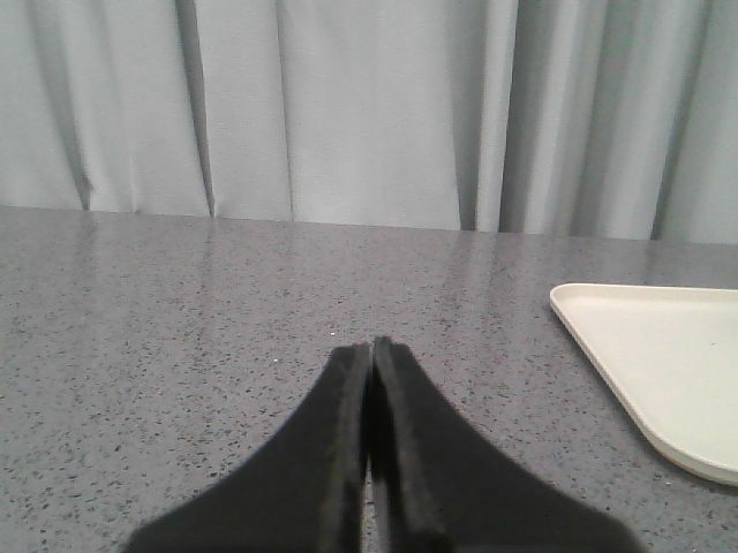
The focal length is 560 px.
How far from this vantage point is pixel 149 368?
1.054 feet

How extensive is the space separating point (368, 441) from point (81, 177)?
625 millimetres

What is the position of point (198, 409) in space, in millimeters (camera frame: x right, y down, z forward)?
(-86, 80, 286)

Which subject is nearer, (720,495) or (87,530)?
(87,530)

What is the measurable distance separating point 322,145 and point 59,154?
0.280 metres

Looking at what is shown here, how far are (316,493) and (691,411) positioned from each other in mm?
301

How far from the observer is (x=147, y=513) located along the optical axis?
21.9 centimetres

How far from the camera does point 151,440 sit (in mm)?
261

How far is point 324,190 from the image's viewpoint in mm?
626

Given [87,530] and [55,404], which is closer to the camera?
[87,530]

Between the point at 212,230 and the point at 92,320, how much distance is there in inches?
8.57

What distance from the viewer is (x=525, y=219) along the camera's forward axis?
2.137ft

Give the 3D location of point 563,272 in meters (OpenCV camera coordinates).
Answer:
(0.175, 0.020, 0.514)

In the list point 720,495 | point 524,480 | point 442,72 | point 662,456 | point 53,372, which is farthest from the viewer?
point 442,72

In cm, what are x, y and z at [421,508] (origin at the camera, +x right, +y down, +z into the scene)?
(0.6, 2.8, 6.2)

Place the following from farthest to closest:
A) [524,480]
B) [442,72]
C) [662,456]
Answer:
[442,72] > [662,456] > [524,480]

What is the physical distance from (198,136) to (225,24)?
0.390 feet

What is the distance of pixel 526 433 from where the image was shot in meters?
0.278

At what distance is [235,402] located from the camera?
0.293m

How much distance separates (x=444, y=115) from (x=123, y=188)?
35.6 centimetres

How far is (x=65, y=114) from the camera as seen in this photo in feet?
1.981

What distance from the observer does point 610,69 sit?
610 millimetres
